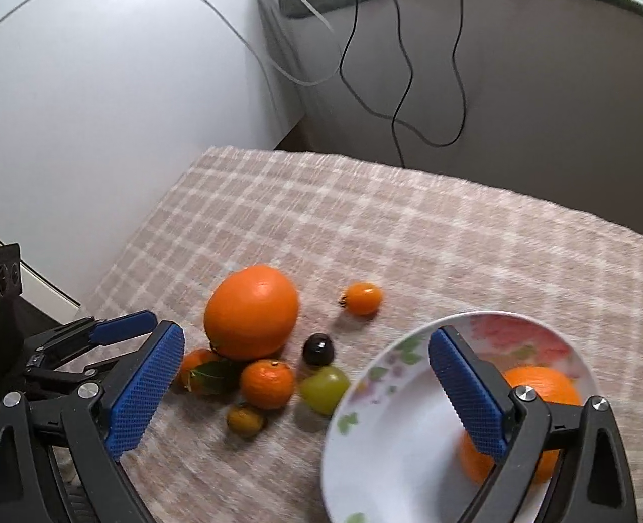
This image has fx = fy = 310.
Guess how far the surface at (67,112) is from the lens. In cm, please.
27.1 cm.
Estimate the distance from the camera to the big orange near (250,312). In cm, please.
20.3 cm.
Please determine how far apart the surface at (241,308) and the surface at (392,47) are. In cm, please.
48.1 cm.
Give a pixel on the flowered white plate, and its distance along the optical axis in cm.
(383,455), 16.8 cm
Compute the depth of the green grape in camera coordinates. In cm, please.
19.2 cm.
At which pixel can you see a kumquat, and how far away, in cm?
(361,298), 23.0 cm
